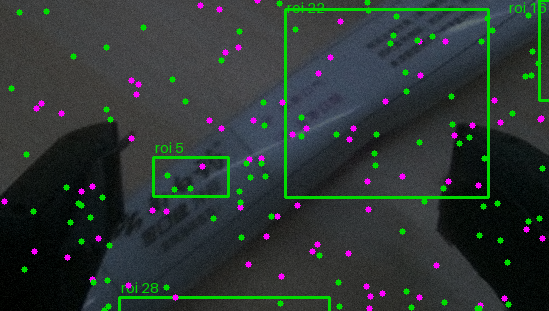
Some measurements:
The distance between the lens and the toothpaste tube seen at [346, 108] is 12.2 cm.
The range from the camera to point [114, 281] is 11.3 cm.
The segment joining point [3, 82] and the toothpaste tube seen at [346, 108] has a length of 12.4 cm.
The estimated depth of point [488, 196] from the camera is 8.3 cm.
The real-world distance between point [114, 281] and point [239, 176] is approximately 3.9 cm.
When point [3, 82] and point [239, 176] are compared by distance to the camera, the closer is point [239, 176].
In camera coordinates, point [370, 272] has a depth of 13.8 cm.
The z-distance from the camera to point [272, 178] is 11.8 cm.
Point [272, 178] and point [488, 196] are 5.1 cm apart.
